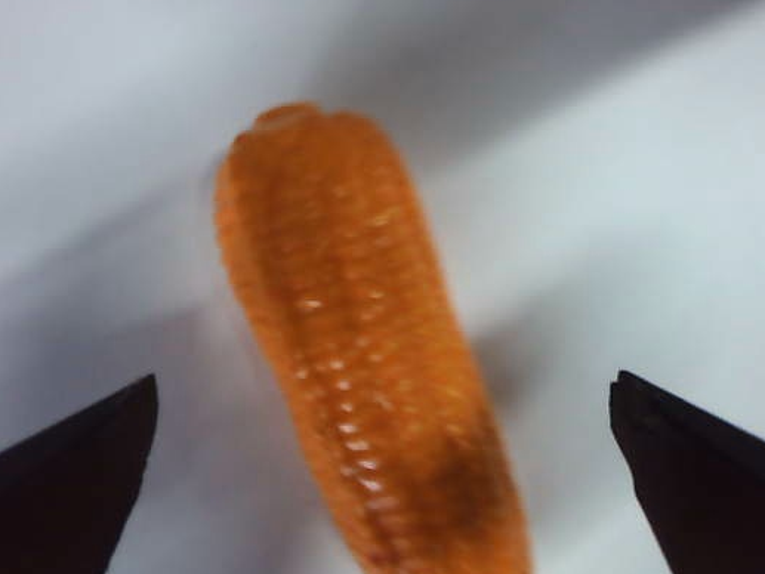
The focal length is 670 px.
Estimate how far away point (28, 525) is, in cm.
9.2
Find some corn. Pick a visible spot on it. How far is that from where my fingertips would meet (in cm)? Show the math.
Where the fingertips would meet: at (386, 397), depth: about 13.3 cm
Corn: at (332, 264), depth: about 13.5 cm
Forward = object depth - fingertip depth = 13.5 - 13.3 = 0.2 cm
Right of the fingertips: about -1.1 cm
Down from the fingertips: about -2.6 cm
Straight-line distance = sqrt(forward^2 + right^2 + down^2) = sqrt(0.2^2 + (-1.1)^2 + (-2.6)^2) = 2.8 cm
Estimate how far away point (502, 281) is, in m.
0.19
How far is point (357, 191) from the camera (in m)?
0.14
